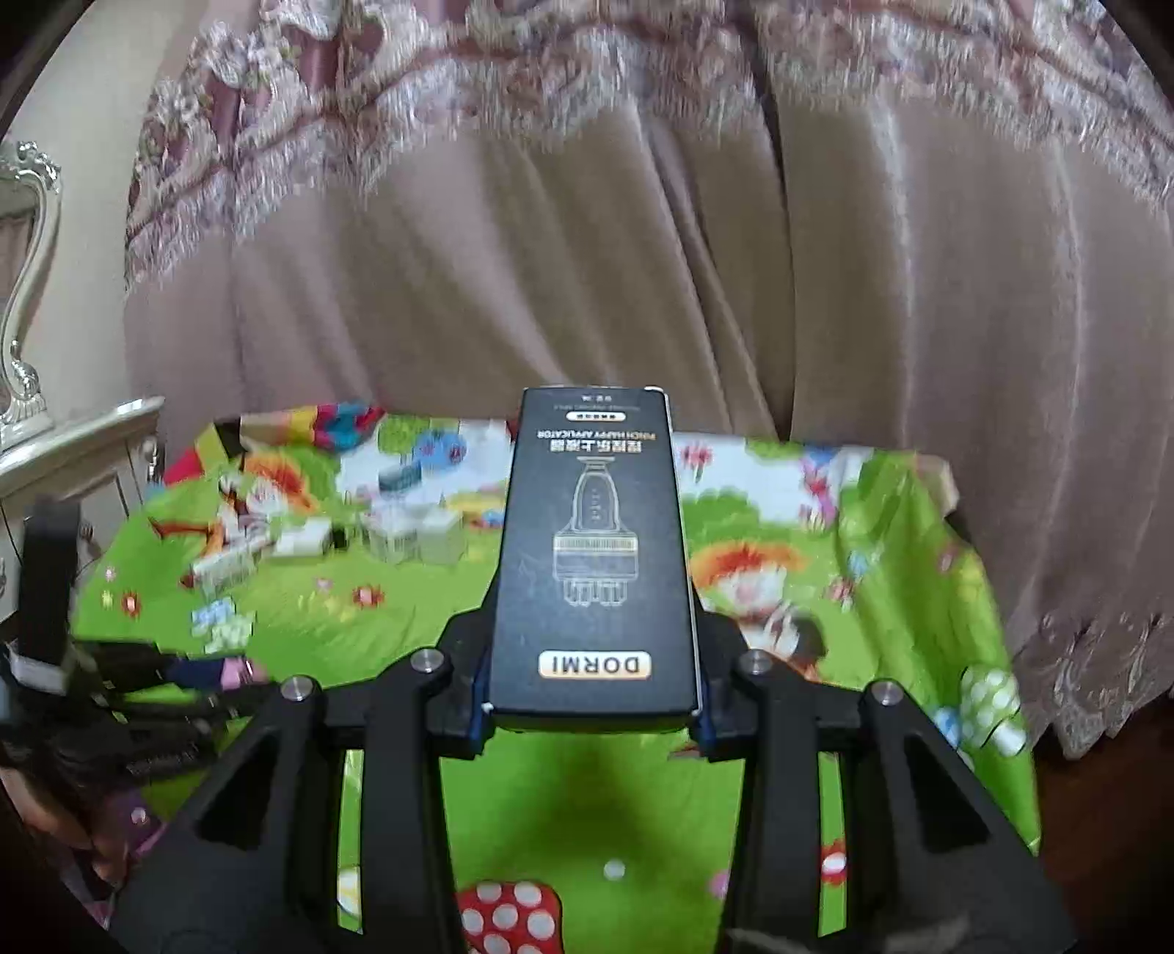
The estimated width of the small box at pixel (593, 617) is 3.7 cm.
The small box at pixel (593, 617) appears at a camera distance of 8.0 cm.
